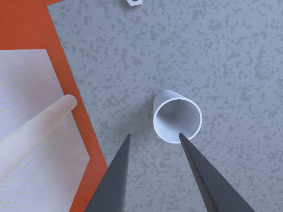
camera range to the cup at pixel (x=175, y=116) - 40 cm.
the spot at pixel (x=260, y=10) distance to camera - 38 cm.
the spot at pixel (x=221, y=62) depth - 40 cm.
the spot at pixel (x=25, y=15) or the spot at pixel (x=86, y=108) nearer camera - The spot at pixel (x=86, y=108).
